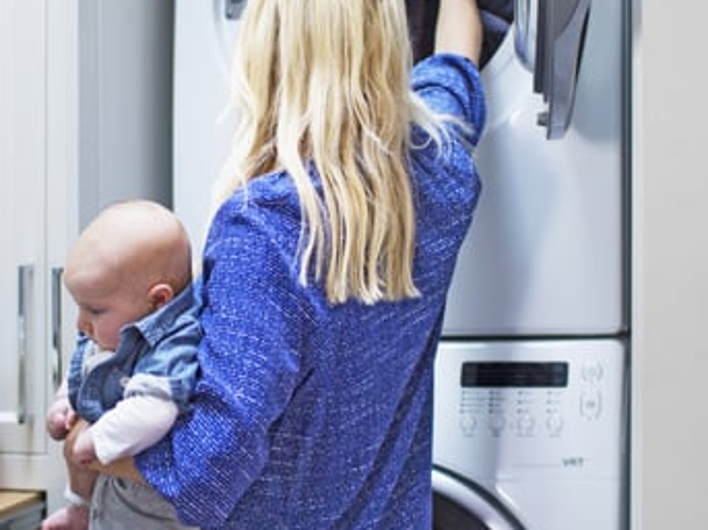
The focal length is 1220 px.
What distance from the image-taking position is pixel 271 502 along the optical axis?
4.46 feet

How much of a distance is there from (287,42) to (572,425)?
2.35 feet

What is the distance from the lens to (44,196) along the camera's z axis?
1788 mm

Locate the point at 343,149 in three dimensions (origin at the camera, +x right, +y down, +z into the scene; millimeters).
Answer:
(-12, -129, 1353)

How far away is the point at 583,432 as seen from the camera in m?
1.76

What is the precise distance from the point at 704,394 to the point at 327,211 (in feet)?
1.85

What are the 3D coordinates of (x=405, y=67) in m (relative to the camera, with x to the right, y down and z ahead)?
(0.06, -0.23, 1.42)

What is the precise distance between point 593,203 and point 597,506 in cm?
43

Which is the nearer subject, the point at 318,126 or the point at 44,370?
the point at 318,126

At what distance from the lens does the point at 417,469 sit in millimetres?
1536

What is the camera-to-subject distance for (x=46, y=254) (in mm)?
1787

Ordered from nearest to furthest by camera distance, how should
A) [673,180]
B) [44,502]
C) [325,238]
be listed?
[325,238], [673,180], [44,502]

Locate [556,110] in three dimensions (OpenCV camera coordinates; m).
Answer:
(0.27, -0.21, 1.64)

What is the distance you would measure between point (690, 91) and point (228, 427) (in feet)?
2.36

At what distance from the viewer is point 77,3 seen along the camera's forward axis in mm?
1765

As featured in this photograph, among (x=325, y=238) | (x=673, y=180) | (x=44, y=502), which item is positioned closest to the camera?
(x=325, y=238)

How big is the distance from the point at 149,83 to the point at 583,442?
0.90m

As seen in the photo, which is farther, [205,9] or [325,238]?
[205,9]

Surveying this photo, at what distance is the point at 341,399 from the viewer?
53.5 inches

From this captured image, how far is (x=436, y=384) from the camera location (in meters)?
1.81

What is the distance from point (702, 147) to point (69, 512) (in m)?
0.93

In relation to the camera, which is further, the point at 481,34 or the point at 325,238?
the point at 481,34

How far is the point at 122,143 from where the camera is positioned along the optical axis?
6.31ft
